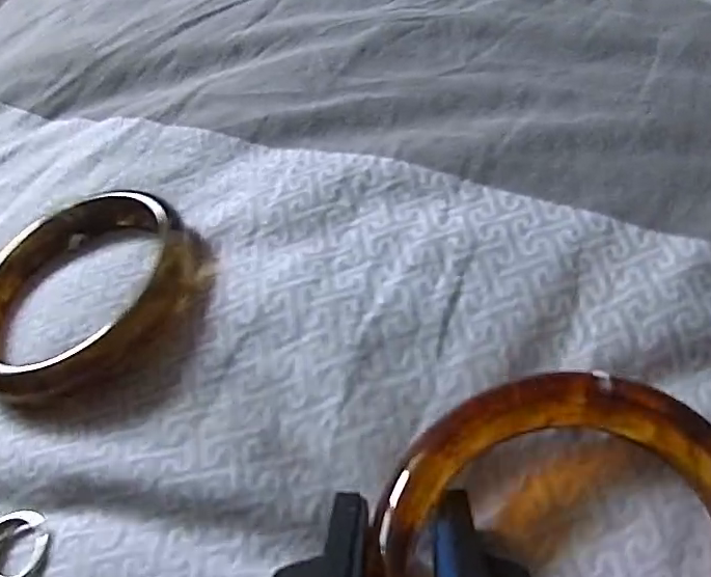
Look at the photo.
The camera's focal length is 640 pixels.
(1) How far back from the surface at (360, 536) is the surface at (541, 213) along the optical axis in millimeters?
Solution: About 53mm.
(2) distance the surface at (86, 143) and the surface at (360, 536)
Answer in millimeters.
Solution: About 194mm.
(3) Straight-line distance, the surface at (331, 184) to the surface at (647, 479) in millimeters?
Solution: About 115mm.
